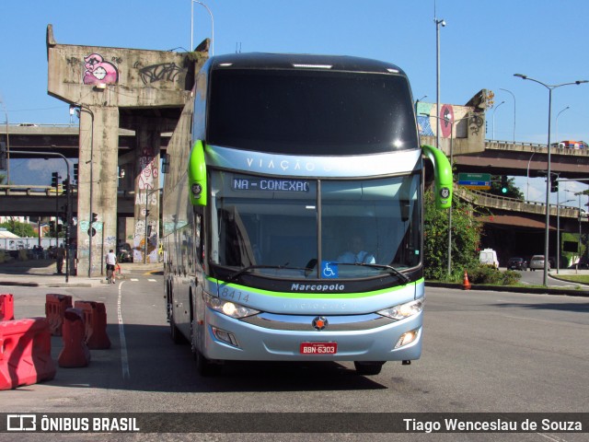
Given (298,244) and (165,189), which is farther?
(165,189)

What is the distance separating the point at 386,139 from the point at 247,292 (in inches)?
97.7

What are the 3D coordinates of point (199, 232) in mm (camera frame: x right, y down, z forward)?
(-1159, 140, 9617)

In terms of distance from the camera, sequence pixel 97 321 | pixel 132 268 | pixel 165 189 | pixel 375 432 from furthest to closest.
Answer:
pixel 132 268, pixel 165 189, pixel 97 321, pixel 375 432

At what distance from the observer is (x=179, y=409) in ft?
26.6

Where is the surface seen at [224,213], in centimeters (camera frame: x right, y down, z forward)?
(-81, -9, 909)

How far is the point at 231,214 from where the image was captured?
909cm

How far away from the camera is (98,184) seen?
5047 centimetres

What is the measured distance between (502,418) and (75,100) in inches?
1806

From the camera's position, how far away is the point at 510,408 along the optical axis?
8242 mm

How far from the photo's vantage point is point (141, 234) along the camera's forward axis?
212ft

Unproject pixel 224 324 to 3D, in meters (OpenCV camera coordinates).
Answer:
(-0.78, 1.15, 8.78)

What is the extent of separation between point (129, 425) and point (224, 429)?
3.00ft

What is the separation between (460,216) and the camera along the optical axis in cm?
5088

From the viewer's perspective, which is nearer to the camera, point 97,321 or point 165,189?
point 97,321

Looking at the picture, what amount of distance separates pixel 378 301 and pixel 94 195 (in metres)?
44.1

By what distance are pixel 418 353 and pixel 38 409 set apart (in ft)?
14.0

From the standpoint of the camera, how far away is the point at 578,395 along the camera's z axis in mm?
9102

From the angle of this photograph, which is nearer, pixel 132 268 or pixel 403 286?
pixel 403 286

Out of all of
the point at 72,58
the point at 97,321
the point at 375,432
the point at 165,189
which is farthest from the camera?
the point at 72,58

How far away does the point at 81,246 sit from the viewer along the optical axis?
49.7m

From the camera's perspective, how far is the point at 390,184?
9.30m

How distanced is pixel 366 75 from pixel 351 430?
4.56m
